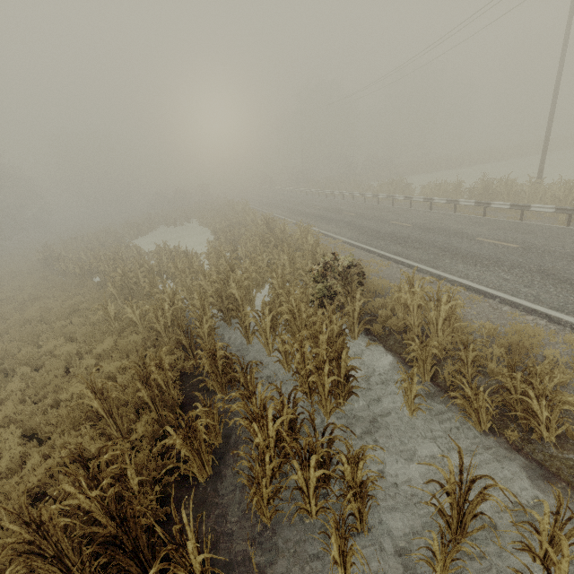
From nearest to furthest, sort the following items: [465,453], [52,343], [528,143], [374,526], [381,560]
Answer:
[381,560] < [374,526] < [465,453] < [52,343] < [528,143]

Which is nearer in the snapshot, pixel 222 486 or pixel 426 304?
pixel 222 486

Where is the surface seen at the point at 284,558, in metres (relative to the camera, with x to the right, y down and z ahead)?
(-0.03, 3.86, 4.09)

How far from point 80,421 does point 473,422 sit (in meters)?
8.55

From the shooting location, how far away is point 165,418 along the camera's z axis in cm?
674

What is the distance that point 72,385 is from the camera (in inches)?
302

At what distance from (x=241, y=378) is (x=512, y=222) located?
50.6ft

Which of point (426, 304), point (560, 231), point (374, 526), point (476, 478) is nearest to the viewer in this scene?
point (476, 478)

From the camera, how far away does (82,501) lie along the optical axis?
404 cm

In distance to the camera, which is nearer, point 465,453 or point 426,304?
point 465,453

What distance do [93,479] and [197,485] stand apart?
1.81m

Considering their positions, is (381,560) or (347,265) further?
(347,265)

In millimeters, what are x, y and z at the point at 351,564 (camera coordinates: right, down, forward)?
(769, 3328, 3441)

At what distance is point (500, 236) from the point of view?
1256cm

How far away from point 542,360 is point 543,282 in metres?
3.69

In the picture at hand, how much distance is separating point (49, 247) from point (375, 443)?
30.8m

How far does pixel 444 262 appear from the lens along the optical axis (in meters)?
11.2

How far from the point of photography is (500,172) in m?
34.5
